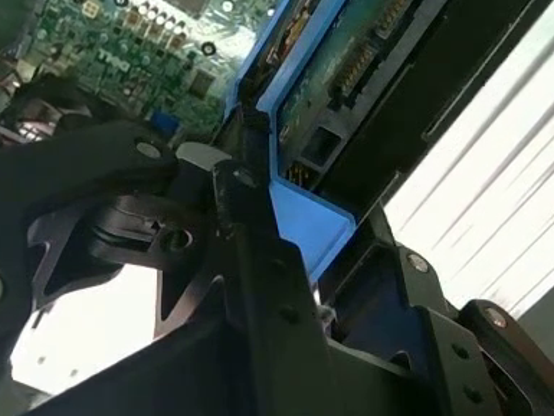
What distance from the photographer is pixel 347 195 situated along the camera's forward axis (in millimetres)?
126

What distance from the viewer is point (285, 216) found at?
11.9cm

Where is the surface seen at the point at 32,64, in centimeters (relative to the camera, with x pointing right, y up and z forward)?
(-19.0, 11.2, 43.5)

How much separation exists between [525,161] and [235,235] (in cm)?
48.1

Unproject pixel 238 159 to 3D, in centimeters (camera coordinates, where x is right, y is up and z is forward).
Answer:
(-0.8, 1.0, 12.0)

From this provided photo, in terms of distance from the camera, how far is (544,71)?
1.538 feet

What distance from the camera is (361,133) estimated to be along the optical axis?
11.9cm

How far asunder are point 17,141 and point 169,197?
0.26 m

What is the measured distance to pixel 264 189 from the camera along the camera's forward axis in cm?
11.3

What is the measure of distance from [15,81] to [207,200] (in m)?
0.35

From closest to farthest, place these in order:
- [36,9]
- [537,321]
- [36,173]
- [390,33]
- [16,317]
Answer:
[16,317] < [36,173] < [390,33] < [36,9] < [537,321]

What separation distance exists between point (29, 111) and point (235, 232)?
31.6 centimetres

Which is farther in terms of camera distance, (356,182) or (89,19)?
(89,19)

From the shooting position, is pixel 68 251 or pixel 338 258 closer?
pixel 68 251

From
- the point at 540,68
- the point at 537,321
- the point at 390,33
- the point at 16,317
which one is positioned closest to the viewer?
the point at 16,317

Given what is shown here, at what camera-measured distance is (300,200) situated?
118 mm

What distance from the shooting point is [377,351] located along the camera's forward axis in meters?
0.11

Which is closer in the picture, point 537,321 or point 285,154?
point 285,154

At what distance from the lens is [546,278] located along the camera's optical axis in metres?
0.58

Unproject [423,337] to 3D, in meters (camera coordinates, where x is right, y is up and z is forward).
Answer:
(0.025, -0.022, 0.097)

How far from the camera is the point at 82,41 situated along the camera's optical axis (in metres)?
0.44

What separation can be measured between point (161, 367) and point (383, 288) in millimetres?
59
